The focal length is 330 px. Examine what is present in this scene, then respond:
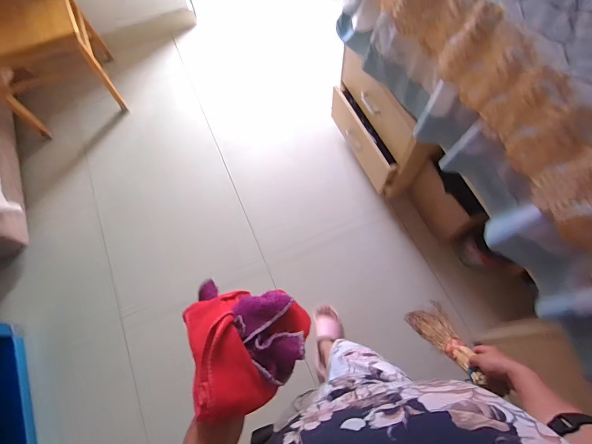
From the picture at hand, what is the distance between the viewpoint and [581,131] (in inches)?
21.57

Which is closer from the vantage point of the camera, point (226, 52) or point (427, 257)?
point (427, 257)

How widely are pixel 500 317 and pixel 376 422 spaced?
1.191m

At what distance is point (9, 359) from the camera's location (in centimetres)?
116.9

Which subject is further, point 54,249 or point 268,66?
point 268,66

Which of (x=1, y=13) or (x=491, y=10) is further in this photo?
(x=1, y=13)

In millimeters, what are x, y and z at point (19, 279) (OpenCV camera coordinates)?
(-1074, 225, 1267)

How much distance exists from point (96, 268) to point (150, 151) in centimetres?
66.4

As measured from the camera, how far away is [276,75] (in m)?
1.898

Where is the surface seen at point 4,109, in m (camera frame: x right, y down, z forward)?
(-1.251, -0.482, 1.403)

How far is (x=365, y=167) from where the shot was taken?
4.732 feet

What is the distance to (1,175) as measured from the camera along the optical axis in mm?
1314

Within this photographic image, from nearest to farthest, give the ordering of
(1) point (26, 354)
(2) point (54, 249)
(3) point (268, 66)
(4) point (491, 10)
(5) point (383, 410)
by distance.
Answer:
(5) point (383, 410) → (4) point (491, 10) → (1) point (26, 354) → (2) point (54, 249) → (3) point (268, 66)

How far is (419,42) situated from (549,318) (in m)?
0.727

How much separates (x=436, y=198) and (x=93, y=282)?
4.689 ft

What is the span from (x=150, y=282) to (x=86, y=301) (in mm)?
240

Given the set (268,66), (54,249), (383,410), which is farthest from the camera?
(268,66)

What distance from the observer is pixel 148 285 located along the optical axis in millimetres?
1418

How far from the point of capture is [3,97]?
4.577ft

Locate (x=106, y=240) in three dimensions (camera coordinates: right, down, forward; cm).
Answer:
(-82.0, 8.2, 141.4)

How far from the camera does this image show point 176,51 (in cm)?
189.0

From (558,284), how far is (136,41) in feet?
7.095

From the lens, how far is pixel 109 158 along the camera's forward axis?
1589mm
